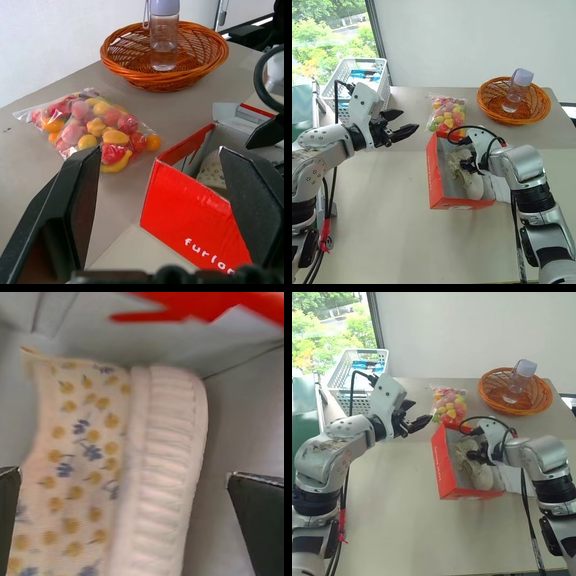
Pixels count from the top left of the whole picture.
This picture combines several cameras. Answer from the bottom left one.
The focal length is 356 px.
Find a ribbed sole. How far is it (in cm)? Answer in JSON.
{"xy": [163, 476], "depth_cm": 14.5}
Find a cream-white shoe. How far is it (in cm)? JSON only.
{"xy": [87, 476], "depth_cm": 14.7}
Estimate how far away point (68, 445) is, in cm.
14.6
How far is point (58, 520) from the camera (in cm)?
14.1
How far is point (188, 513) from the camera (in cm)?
14.8
